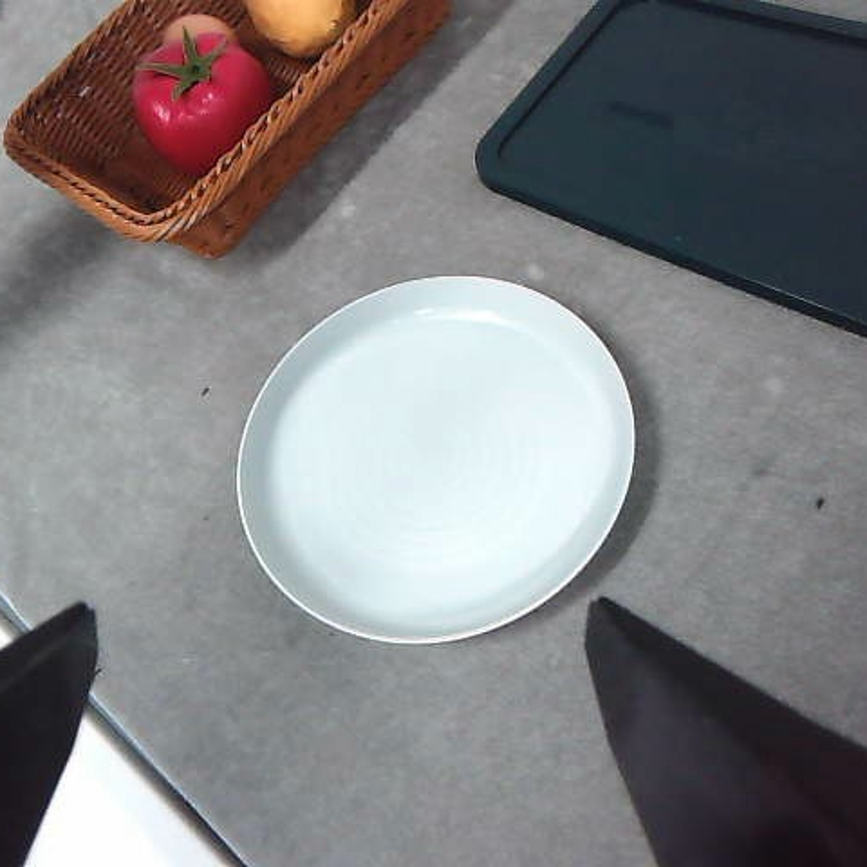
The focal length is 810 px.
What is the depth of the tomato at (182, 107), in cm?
48.5
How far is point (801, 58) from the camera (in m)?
0.41
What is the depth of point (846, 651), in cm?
29.8
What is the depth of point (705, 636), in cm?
31.5
